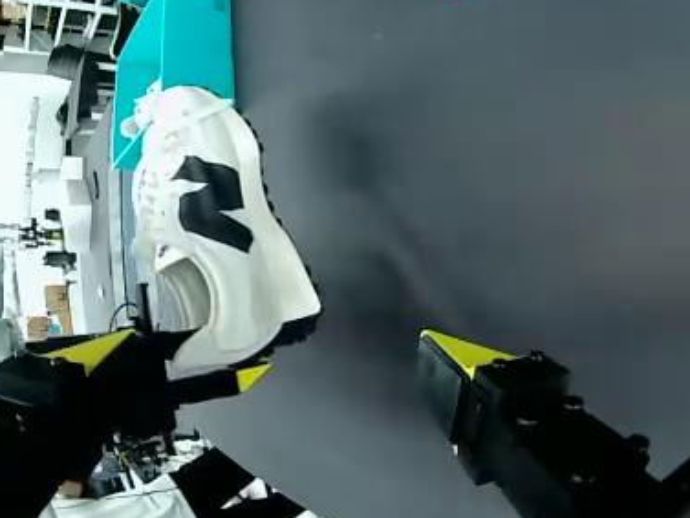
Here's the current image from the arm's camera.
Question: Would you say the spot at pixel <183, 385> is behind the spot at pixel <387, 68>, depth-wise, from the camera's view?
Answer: No

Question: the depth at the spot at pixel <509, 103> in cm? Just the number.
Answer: 29.4

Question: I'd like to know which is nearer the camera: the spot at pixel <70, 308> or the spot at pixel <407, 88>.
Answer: spot at pixel <407, 88>

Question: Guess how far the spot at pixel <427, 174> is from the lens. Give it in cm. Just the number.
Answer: 36.4

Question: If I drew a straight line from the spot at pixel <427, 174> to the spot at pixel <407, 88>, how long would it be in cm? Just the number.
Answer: 9.3

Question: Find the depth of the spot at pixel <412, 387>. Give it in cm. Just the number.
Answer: 39.5

